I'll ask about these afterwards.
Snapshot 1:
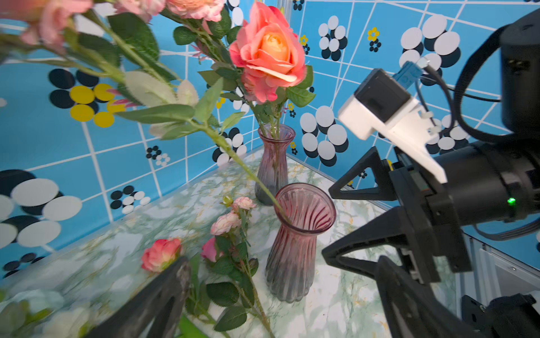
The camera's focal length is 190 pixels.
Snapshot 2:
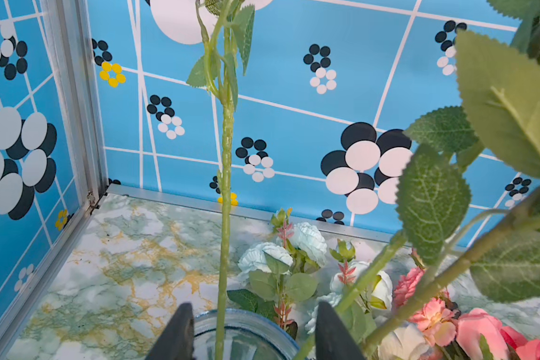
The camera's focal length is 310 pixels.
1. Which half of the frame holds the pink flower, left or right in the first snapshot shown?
left
